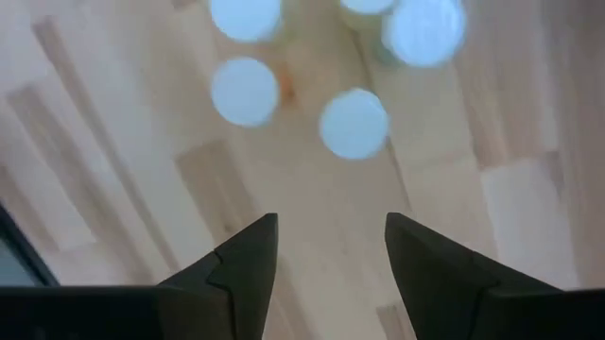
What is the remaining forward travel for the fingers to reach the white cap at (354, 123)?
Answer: 2.2cm
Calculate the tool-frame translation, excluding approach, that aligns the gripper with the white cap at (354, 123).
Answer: right by 0.8cm and up by 3.2cm
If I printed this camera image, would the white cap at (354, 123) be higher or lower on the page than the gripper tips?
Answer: higher
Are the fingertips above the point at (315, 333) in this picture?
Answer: yes
